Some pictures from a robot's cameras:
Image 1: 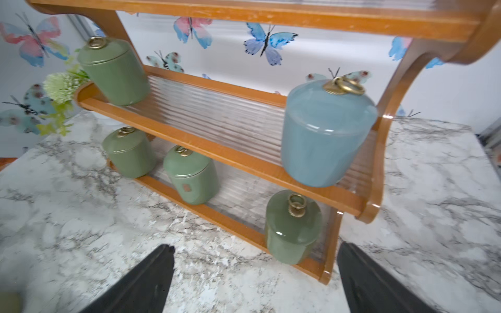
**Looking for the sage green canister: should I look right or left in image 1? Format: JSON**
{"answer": "left"}

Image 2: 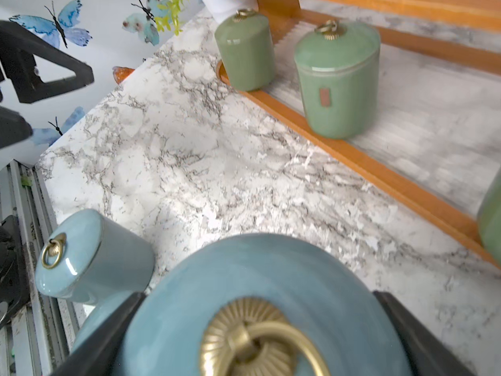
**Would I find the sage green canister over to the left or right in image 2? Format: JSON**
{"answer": "right"}

